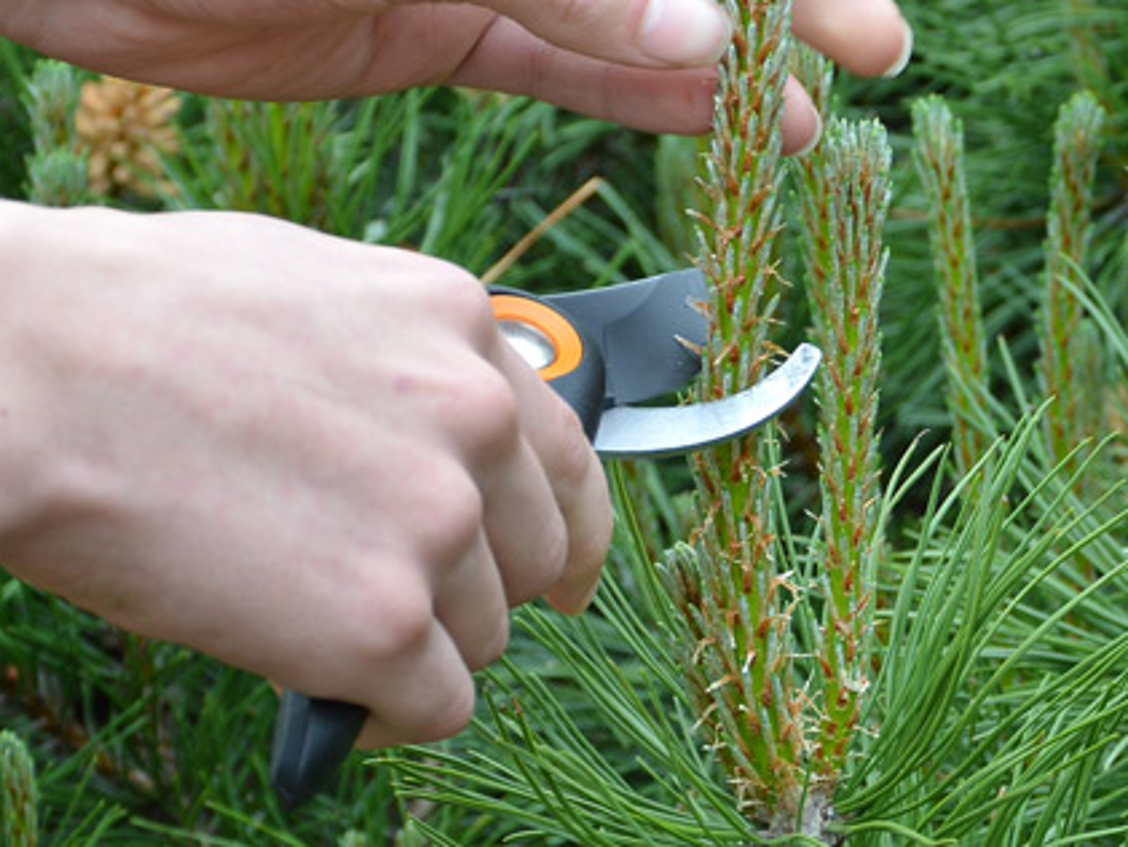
distance camera the pruning shears located at (x=606, y=403)
I need it in mm. Answer in JSON. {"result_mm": 700}
Compute the depth of the pine branch located at (x=738, y=357) in camera coordinates. I need it in mm. Answer in JSON. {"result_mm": 615}
Pick the farther one: point (x=28, y=333) or point (x=277, y=180). Answer in JSON. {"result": "point (x=277, y=180)"}
Point (x=263, y=269) — depth in mm? Answer in JSON. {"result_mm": 580}
